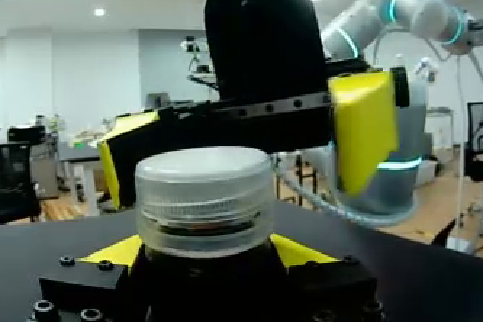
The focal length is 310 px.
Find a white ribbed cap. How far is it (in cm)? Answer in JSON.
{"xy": [202, 199], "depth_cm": 7.9}
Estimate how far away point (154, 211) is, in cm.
8.3
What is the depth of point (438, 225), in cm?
195.7
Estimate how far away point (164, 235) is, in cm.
8.1
